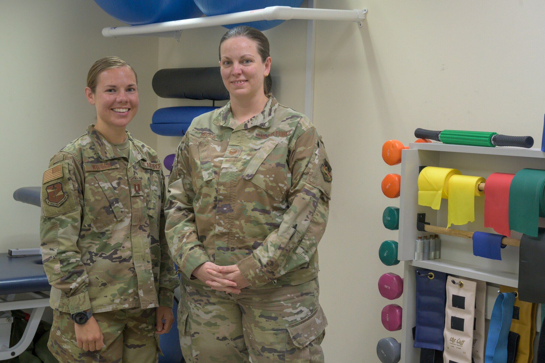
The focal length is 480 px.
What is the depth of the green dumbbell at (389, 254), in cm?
200.8
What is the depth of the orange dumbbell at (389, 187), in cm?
197.8
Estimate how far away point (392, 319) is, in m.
2.049
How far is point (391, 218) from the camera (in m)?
1.995
